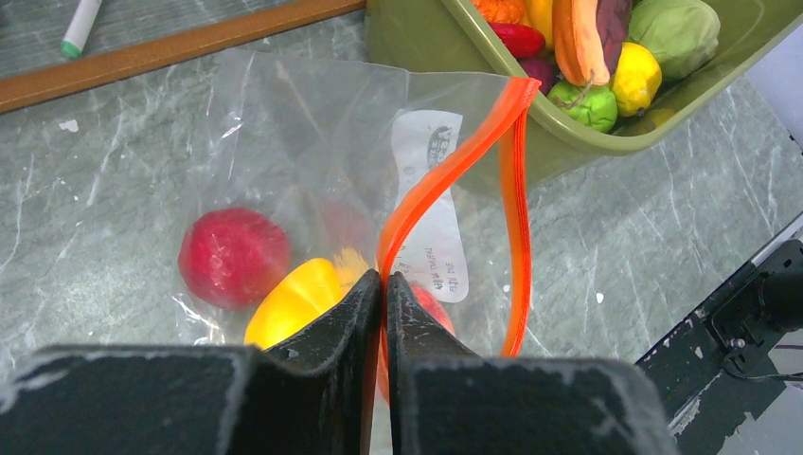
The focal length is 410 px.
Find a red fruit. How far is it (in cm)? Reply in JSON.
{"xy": [235, 245], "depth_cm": 28.1}
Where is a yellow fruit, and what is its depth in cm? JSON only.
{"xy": [636, 78], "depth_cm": 37.0}
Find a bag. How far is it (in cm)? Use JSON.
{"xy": [338, 144], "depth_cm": 38.3}
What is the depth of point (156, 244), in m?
0.320
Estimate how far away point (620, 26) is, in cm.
37.6
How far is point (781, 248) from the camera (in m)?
0.497
